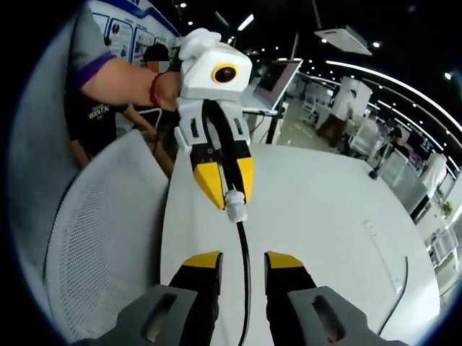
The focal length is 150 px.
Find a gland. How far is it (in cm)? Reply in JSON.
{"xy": [235, 204], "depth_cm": 13.3}
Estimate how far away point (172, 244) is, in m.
0.253
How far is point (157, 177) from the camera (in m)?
0.338
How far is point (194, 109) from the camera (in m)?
0.145
